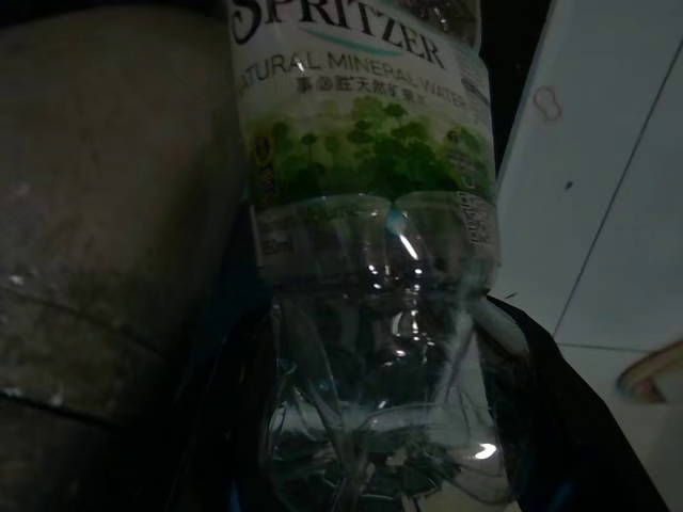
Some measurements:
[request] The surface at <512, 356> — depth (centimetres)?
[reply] 8cm.
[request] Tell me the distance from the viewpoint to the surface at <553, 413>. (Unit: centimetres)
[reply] 7cm.
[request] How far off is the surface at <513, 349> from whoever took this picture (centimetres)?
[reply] 8cm.
